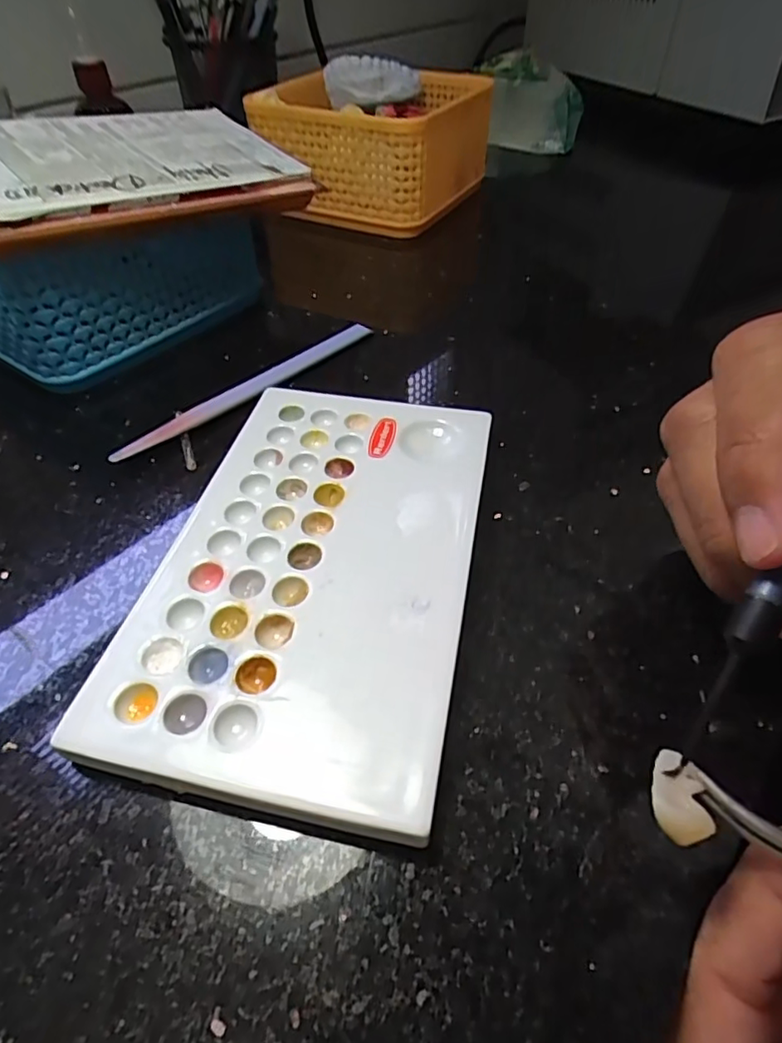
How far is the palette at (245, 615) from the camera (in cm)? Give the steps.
Opposite edges: (308, 392), (239, 807)
True size: about 13.4 cm
Apparent size = sqrt((308 - 239)^2 + (807 - 392)^2) = 421 px
Focal length: about 570 px
Distance = focal length * true size / apparent size = 570 * 13.4 / 421 = 18.1 cm
